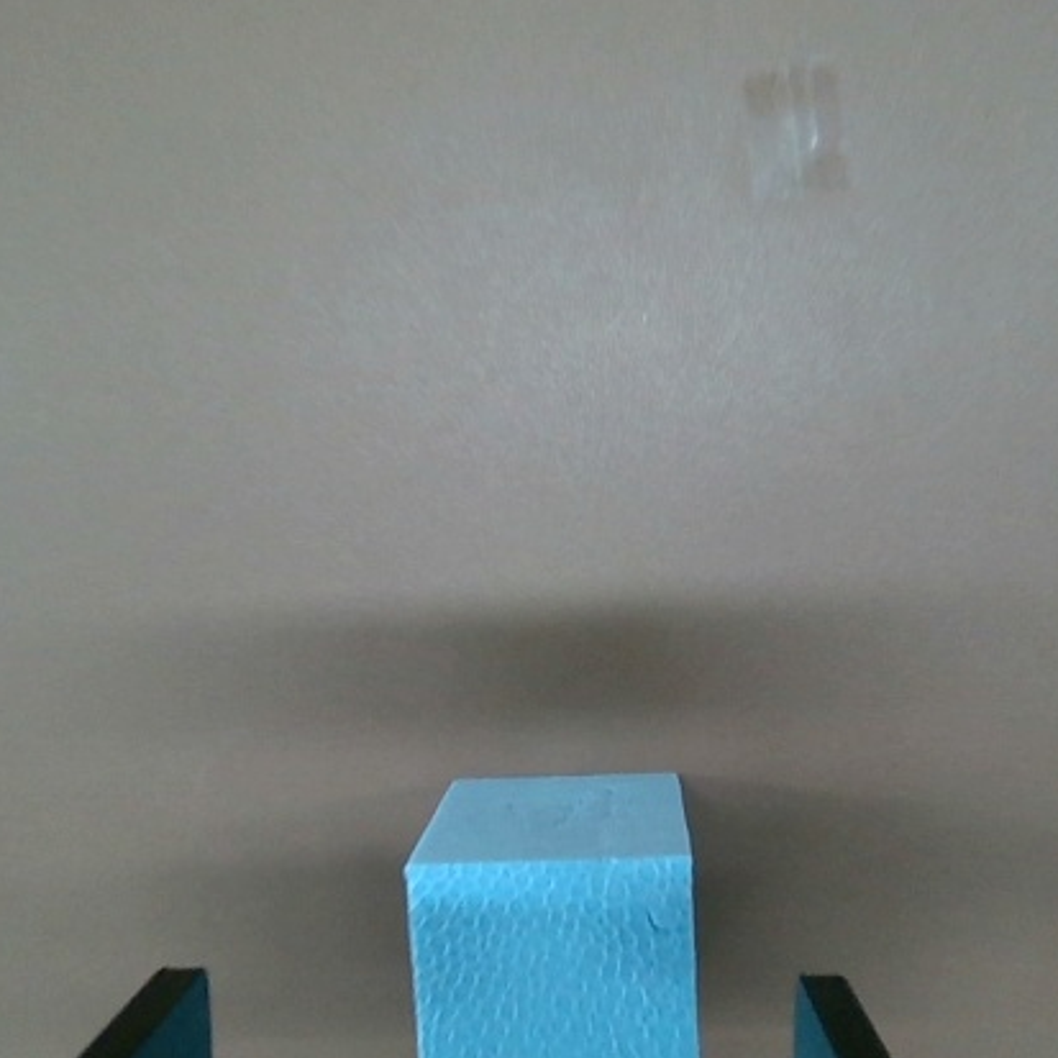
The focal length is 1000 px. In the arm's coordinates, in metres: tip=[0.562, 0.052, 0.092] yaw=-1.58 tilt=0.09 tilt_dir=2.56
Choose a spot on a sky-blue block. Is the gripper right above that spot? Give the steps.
Sky-blue block: pixel (546, 882)
Spot straight below the gripper: (528, 891)
Error right in the image ≈ 0.004 m
Error up in the image ≈ 0.002 m
Image right, in the arm's axes = (cos(yaw), sin(yaw)) = (cos(-1.58), sin(-1.58)) = (-0.009, -1.000)
Image up, in the arm's axes = (-sin(yaw), cos(yaw)) = (1.000, -0.009)
Move = error right · image right + error up · image up = 0.004 · (-0.009, -1.000) + 0.002 · (1.000, -0.009) = (0.002, -0.004) m
New position = tip + move = (0.562, 0.052) + (0.002, -0.004) = (0.564, 0.048) m
Distance to move = √(0.002² + (-0.004)²) = 0.004 m
Lined up (within 0.02 m)? 0.004 < 0.02, so yes
